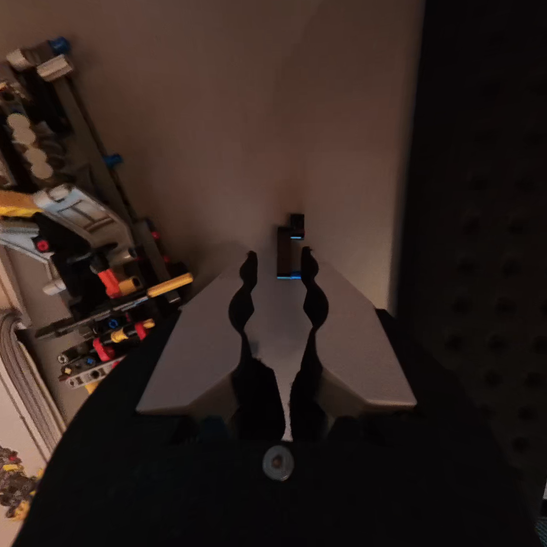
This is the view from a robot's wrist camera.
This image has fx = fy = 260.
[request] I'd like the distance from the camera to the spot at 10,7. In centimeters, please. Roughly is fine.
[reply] approx. 16 centimeters
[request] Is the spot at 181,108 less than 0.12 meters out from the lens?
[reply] no
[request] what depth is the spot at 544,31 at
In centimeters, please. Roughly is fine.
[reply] approx. 12 centimeters
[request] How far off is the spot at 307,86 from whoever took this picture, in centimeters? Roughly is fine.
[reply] approx. 15 centimeters
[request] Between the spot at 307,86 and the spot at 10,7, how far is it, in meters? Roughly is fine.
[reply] approx. 0.17 meters
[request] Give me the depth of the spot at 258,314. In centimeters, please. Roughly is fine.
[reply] approx. 17 centimeters
